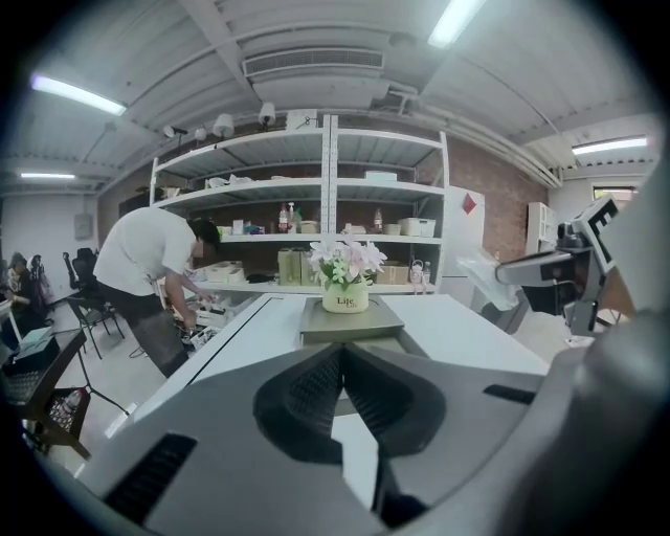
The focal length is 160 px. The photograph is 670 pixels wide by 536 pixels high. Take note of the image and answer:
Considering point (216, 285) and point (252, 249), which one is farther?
point (252, 249)

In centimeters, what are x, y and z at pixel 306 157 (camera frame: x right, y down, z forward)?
(-33.5, -119.1, 148.7)

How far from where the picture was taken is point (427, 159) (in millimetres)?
1627

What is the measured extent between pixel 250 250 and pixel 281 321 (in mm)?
1720

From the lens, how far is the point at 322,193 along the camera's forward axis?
43.50 inches

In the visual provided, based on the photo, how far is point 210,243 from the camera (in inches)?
35.44

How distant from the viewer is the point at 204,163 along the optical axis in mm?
1213

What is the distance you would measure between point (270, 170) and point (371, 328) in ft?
6.585

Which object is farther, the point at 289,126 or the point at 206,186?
the point at 206,186

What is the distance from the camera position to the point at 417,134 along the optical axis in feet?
5.129

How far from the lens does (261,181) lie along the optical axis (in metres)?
1.066

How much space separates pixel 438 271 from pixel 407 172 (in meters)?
1.255

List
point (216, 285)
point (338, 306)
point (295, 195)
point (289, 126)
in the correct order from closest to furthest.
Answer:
point (338, 306) < point (289, 126) < point (216, 285) < point (295, 195)

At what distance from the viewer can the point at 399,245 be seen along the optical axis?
6.014 ft

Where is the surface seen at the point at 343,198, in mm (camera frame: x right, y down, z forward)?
(74, -780, 1686)

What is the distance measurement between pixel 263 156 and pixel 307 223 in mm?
1007

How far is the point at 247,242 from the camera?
5.958 ft

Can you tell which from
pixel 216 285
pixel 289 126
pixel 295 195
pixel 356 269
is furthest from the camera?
pixel 295 195

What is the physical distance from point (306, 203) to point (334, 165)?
0.727 m

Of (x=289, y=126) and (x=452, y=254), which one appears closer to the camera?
(x=289, y=126)

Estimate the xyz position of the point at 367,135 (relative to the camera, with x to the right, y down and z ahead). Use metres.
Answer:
(0.239, -1.036, 1.013)

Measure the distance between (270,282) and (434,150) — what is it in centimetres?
192.3

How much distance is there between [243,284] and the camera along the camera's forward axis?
128.4 centimetres
